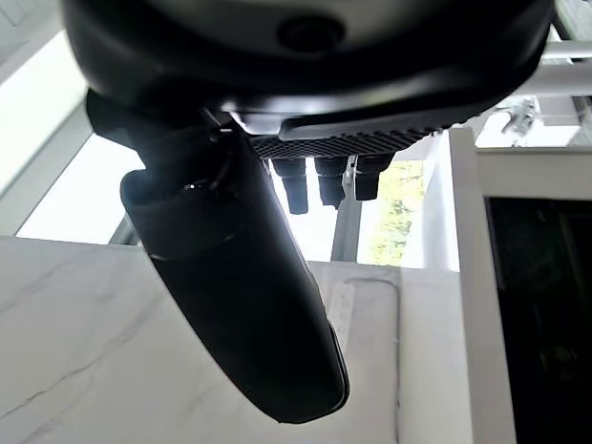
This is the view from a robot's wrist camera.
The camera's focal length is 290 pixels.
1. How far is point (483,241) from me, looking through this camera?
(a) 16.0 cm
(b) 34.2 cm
b
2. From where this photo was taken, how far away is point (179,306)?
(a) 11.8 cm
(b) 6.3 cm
b
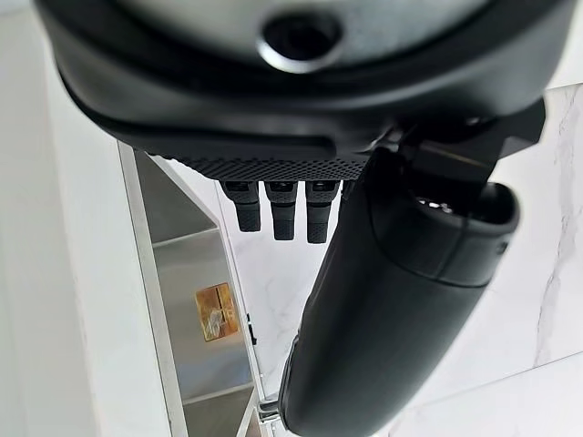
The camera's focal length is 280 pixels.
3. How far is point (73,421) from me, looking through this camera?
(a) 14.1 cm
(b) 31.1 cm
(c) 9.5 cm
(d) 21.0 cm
a
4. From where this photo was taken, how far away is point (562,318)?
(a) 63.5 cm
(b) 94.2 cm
a
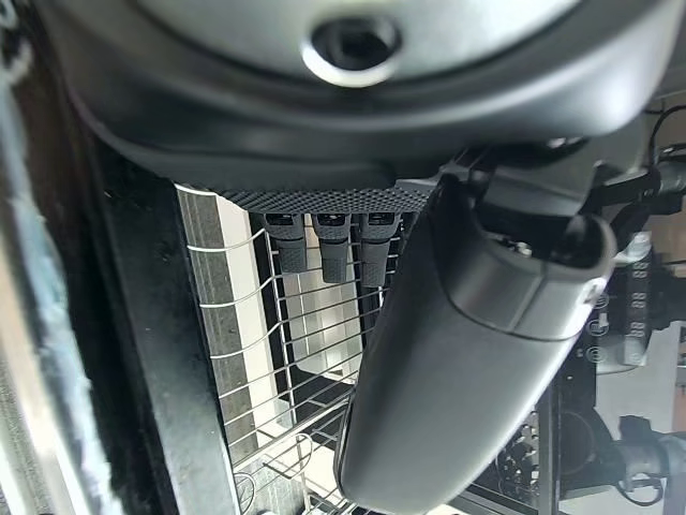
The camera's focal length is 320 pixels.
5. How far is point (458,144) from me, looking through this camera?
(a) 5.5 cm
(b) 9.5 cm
a
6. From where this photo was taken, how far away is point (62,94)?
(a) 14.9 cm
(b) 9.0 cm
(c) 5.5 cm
b
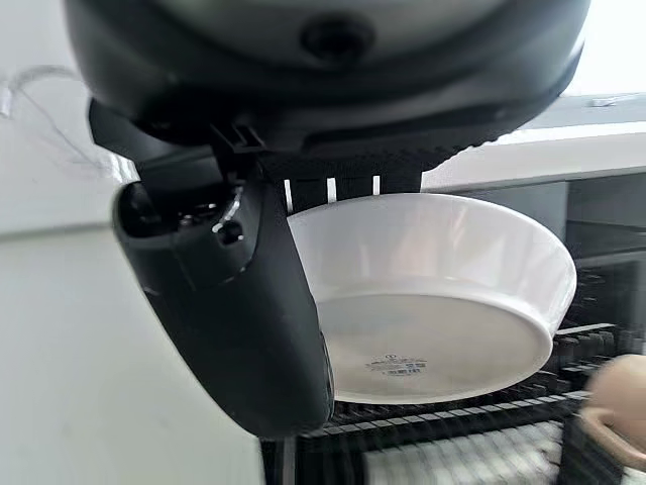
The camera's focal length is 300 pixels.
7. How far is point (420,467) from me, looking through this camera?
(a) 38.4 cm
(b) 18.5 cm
a
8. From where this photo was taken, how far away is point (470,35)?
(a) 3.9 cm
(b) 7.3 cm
a
